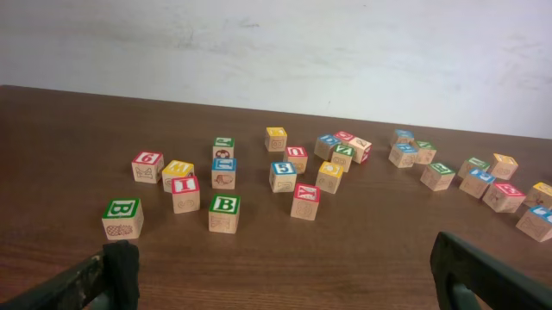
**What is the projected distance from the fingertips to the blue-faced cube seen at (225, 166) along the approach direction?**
25.2 centimeters

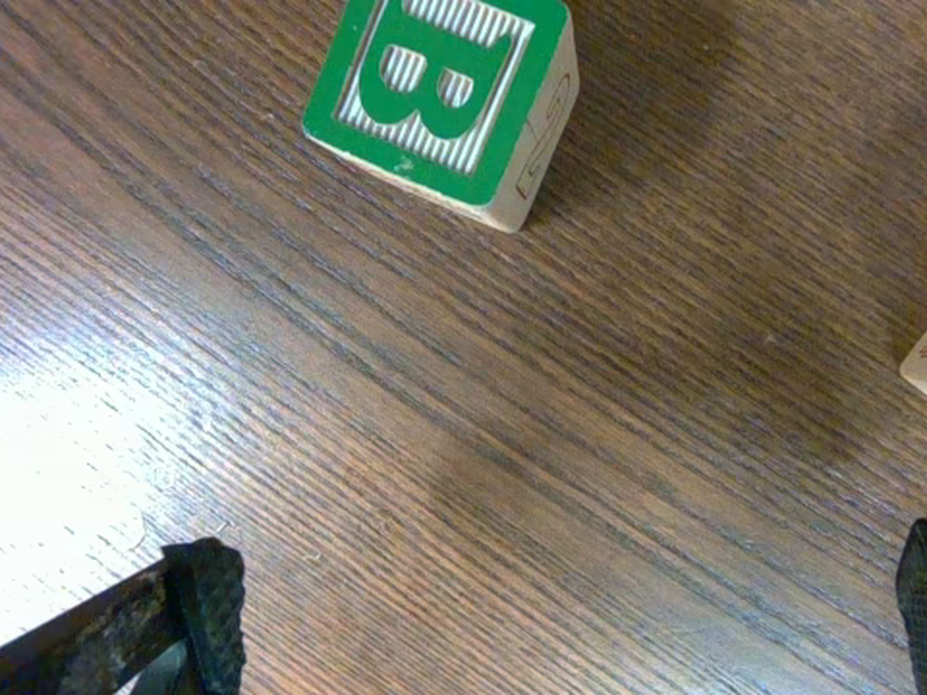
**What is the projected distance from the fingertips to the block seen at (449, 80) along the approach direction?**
2.3 centimeters

